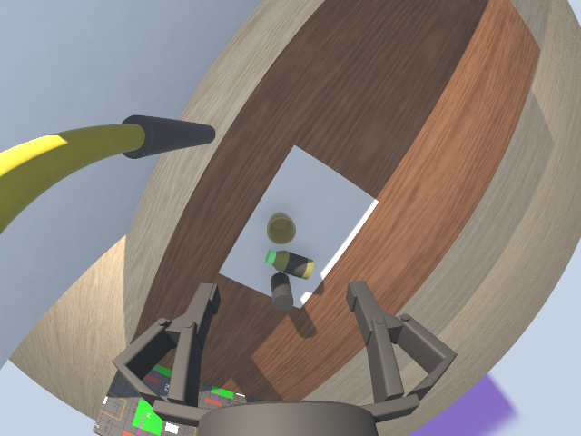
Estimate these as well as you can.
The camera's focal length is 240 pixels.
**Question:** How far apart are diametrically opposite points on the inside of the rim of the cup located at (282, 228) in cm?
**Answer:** 5.1

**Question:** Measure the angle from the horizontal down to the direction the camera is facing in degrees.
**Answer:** 70

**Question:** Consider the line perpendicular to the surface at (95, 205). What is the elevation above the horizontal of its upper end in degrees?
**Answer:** 0

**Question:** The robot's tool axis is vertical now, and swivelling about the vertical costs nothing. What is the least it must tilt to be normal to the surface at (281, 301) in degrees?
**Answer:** 1

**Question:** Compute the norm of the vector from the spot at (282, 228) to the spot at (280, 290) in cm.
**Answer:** 12.9

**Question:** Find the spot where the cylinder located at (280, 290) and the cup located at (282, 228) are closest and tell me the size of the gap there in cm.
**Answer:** 10.0

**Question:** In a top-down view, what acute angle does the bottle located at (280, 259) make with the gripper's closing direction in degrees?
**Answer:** 24

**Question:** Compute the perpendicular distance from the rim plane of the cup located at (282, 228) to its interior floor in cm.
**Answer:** 5.4

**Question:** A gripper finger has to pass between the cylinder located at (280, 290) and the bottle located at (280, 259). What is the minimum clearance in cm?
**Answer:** 1.7

